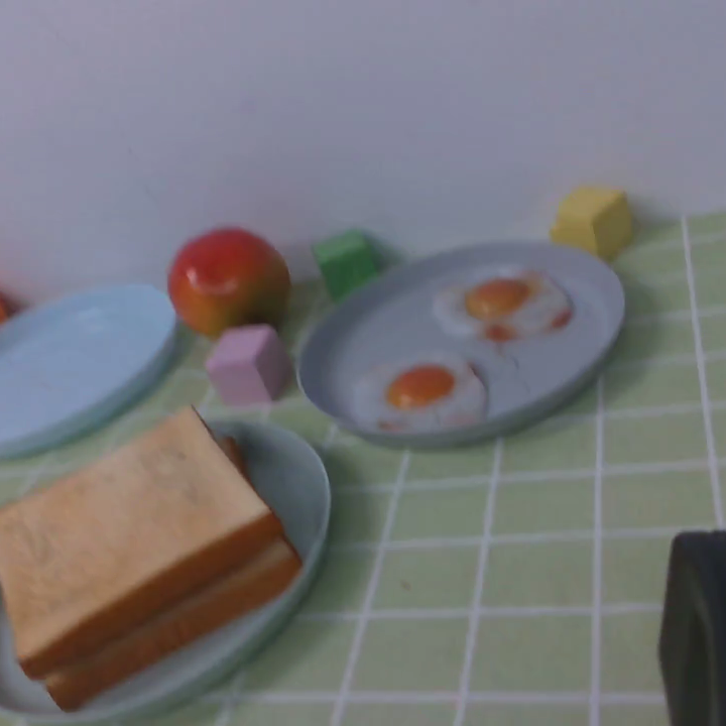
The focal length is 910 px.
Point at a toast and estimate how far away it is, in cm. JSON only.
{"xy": [139, 527], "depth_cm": 41.0}
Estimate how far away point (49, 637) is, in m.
0.369
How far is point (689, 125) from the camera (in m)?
0.541
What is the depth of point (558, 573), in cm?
37.5
